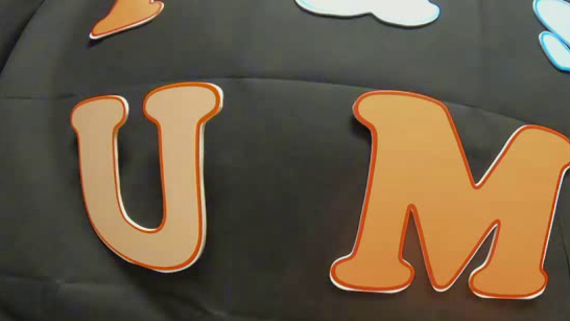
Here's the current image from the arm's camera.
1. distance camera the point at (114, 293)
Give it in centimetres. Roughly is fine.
56 cm.
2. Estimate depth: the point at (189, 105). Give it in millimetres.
460 mm.
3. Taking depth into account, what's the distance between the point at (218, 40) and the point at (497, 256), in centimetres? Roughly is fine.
62 cm.
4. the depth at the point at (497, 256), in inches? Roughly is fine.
17 in.
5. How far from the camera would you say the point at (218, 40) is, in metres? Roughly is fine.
0.55 m.
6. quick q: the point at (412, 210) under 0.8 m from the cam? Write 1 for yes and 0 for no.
1
